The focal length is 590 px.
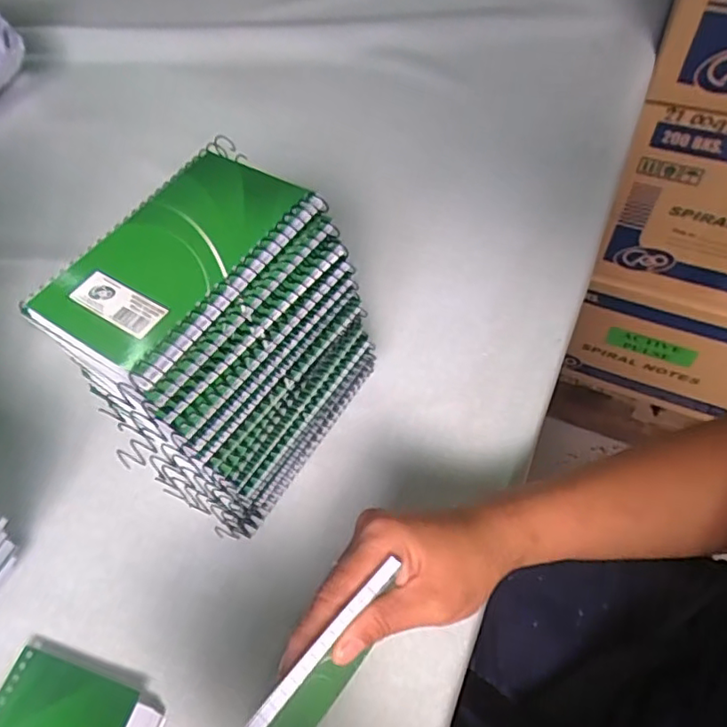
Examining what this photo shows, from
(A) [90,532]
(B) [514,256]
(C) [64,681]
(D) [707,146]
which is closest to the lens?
(C) [64,681]

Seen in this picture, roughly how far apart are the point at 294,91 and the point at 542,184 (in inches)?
11.29

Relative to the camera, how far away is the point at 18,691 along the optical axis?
1.101ft

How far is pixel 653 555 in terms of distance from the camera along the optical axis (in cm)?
33.8

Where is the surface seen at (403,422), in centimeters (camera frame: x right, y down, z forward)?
(2.8, 4.2, 41.4)

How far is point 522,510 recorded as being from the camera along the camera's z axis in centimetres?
32.0

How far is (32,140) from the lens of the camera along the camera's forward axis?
638mm

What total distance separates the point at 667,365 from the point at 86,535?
3.035 ft

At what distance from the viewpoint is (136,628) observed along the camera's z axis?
35.0 cm

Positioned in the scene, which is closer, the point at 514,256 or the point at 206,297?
the point at 206,297

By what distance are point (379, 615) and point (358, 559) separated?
0.03m

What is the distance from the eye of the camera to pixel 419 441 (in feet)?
1.33

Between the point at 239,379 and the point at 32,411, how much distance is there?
24.5 centimetres

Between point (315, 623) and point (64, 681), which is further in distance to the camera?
point (64, 681)

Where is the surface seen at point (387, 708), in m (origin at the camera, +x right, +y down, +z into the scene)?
(0.013, 0.186, 0.319)

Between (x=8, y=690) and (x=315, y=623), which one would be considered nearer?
(x=315, y=623)

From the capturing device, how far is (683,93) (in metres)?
0.63

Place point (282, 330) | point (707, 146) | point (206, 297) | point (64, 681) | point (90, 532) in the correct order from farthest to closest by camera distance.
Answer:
point (707, 146) → point (90, 532) → point (64, 681) → point (282, 330) → point (206, 297)

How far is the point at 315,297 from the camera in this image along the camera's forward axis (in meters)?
0.31

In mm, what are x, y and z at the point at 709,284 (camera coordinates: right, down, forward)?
(491, -112, 835)

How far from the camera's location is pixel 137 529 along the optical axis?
383mm

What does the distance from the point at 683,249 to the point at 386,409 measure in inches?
23.75

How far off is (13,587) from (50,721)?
0.09 m
